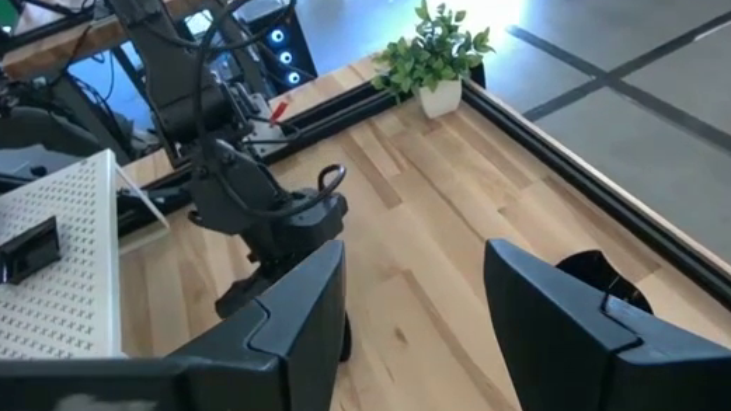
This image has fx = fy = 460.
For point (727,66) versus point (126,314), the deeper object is point (727,66).
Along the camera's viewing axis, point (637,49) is 208.4 centimeters out.
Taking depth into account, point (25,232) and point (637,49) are 242.7 centimeters apart.
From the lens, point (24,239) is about 47.0 centimeters away.
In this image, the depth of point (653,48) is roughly 206.4 centimeters.
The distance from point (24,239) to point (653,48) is 246.1 centimeters.
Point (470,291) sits 49.8 centimeters from the camera.
